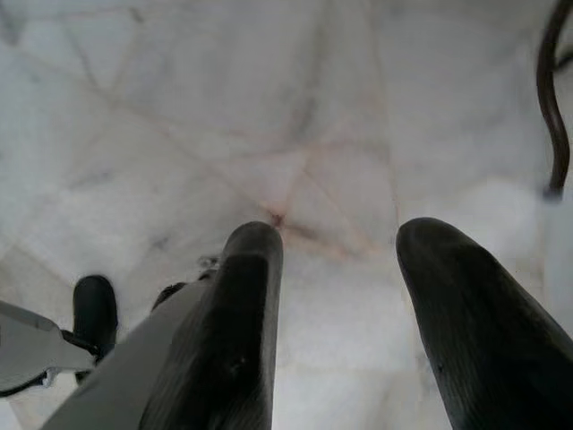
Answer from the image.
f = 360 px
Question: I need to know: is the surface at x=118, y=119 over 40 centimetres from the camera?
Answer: Yes

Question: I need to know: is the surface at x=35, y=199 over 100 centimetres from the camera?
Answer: No

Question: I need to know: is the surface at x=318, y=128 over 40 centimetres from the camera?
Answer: Yes

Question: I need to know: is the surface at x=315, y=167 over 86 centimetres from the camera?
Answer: No

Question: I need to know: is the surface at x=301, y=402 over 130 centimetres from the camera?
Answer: No

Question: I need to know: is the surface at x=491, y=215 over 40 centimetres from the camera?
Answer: Yes

